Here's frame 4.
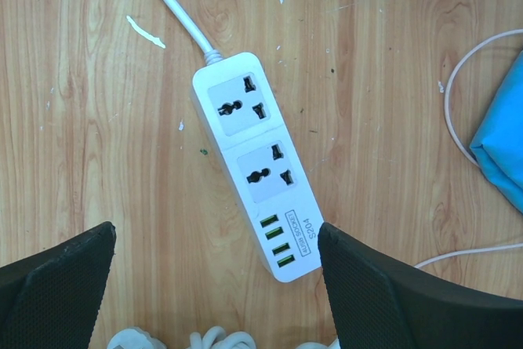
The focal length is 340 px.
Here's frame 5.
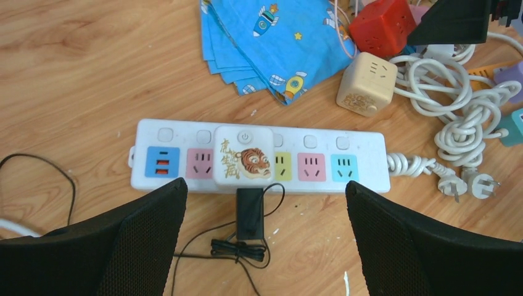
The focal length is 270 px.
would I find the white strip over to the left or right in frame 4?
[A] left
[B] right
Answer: [A] left
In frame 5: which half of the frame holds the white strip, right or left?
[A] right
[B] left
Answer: [B] left
